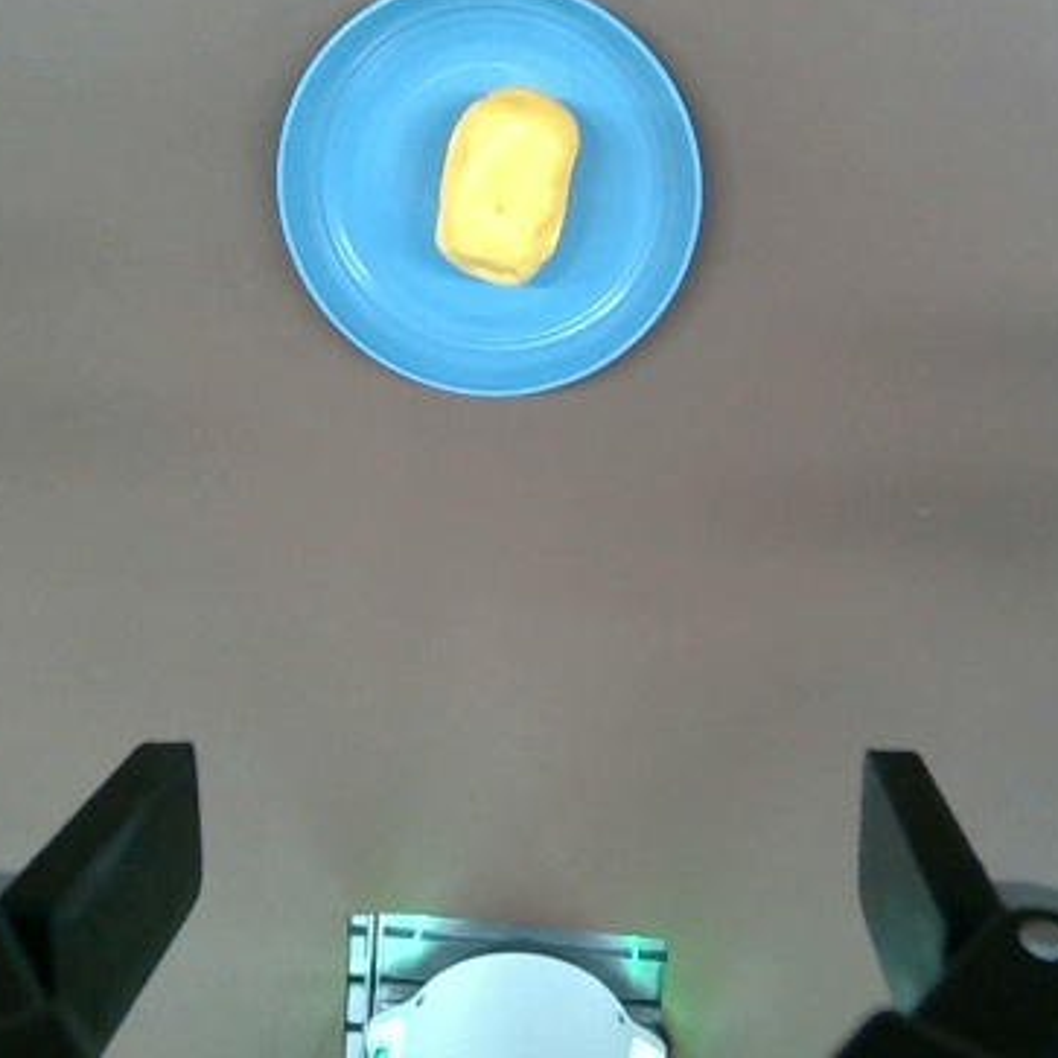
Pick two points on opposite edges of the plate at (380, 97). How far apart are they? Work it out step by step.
Actual size ≈ 20.0 cm
Opposite edges: (278, 185), (700, 185)
Size in the image = 700 - 278 = 422 px
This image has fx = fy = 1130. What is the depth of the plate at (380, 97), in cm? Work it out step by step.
Distance = focal length * actual size / size in the image = 1130 * 20.0 / 422 = 53.6 cm
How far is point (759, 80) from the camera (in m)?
0.537
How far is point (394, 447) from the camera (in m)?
0.593
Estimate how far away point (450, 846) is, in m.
0.670
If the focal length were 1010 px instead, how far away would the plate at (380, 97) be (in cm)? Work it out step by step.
Distance = focal length * actual size / size in the image = 1010 * 20.0 / 422 = 47.9 cm
